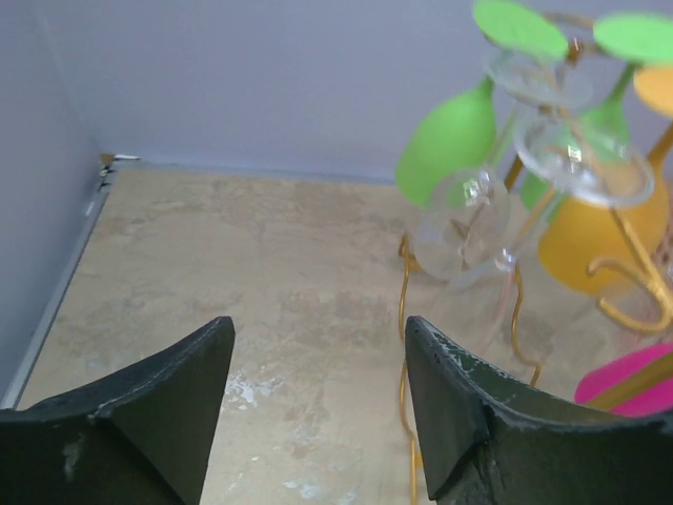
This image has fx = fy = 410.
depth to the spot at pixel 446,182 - 33.7cm.
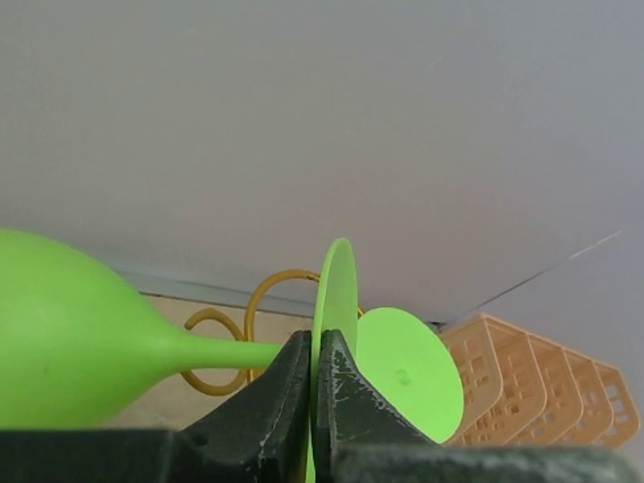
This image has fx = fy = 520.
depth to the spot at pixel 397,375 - 25.7cm.
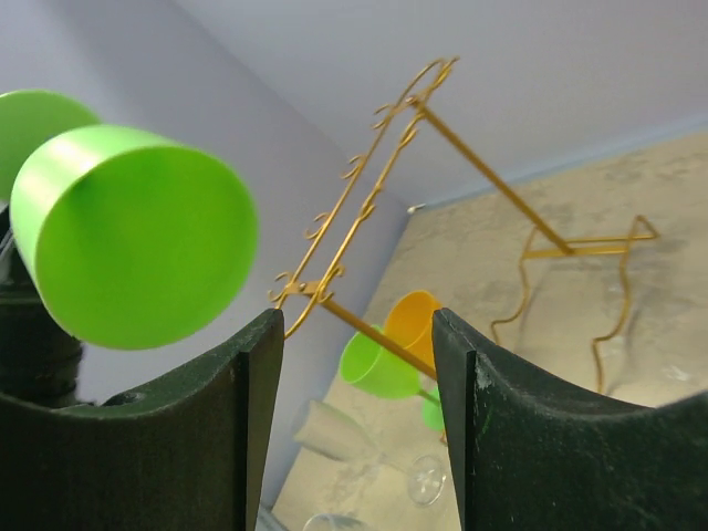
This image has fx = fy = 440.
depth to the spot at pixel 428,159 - 91.3cm.
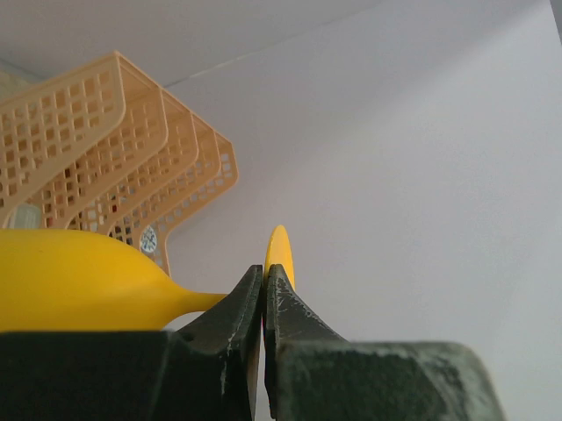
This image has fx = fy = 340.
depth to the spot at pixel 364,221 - 71.8cm.
